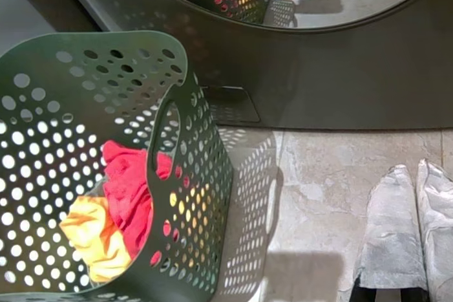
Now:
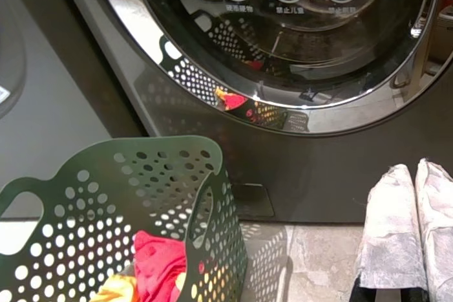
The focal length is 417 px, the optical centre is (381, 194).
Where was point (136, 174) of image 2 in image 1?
[90, 77]
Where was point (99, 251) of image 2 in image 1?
[62, 167]
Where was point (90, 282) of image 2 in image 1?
[57, 202]
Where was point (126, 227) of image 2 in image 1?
[91, 138]
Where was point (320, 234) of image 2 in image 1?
[313, 142]
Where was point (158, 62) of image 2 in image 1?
out of view
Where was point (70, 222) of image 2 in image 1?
[17, 139]
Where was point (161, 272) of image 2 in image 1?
[133, 194]
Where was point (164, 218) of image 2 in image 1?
[134, 126]
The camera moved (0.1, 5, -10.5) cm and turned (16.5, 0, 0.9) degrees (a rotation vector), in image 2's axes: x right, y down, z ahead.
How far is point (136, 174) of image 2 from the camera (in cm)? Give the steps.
Same point in image 1: (90, 77)
Lens distortion: too large to triangulate
Depth ≈ 77.2 cm
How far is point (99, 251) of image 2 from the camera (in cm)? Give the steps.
Same point in image 1: (62, 167)
Lens distortion: too large to triangulate
Depth ≈ 74.4 cm
